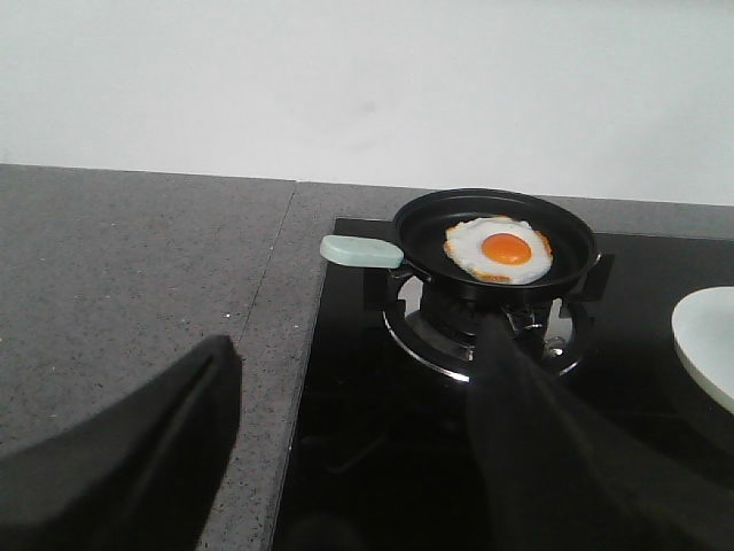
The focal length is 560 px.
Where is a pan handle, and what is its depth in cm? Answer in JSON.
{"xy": [340, 249], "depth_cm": 37.6}
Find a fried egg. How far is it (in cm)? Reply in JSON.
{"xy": [498, 249], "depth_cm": 46.0}
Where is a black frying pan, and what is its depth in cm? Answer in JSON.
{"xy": [421, 223], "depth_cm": 49.8}
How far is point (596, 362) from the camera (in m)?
0.462
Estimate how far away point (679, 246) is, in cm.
62.8
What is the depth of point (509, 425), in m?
0.102
